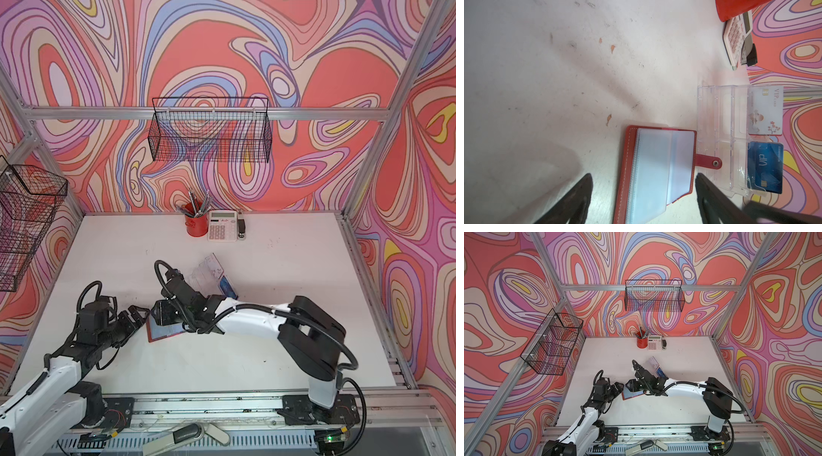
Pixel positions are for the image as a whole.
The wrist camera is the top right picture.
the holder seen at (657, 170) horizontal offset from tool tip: right 0.02 m
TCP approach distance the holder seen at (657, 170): 0.05 m
